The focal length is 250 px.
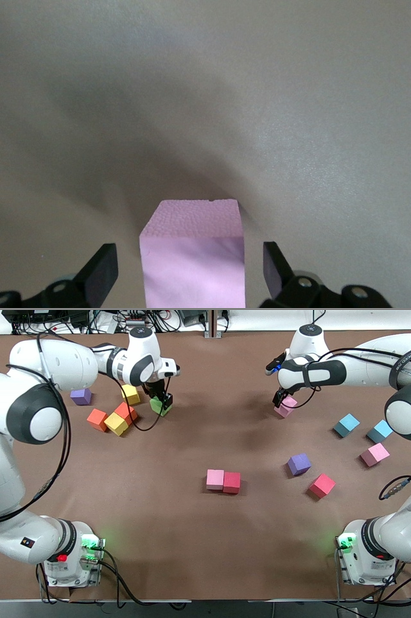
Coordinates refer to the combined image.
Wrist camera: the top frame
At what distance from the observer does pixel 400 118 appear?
17.8 cm

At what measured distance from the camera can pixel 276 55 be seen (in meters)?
0.175

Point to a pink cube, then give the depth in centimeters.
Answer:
(193,257), 13.8 centimeters

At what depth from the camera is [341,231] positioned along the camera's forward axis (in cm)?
19.3

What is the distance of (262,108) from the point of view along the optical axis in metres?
0.181

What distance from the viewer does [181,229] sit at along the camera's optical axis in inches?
5.78

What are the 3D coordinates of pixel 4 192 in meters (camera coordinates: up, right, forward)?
(-0.031, -0.166, 0.202)

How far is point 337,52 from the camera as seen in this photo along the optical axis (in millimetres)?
173

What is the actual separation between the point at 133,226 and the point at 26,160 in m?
0.100

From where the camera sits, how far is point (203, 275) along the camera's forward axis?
0.454 feet

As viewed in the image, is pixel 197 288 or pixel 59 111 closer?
pixel 197 288

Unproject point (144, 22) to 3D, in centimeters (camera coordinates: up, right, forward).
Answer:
(9.4, -4.5, 17.6)

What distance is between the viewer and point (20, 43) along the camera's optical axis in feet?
0.597

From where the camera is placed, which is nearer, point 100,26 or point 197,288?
point 197,288

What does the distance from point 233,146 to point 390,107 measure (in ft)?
0.380

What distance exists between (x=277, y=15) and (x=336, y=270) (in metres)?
0.200

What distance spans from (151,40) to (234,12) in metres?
0.061

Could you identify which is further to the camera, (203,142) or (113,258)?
(203,142)
